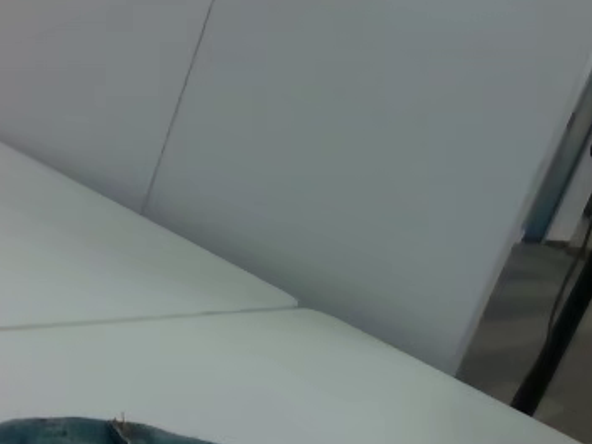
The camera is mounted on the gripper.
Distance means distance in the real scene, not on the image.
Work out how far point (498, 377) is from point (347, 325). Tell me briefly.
Around 226.3cm, point to point.
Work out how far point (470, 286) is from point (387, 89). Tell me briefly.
Around 20.3cm, point to point.
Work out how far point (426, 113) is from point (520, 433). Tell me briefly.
Around 31.7cm, point to point.
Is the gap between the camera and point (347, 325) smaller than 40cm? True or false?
false
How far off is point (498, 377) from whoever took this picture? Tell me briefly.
313.1cm or so.
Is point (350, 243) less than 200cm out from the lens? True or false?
true
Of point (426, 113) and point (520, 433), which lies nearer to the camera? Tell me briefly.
The closer one is point (520, 433).
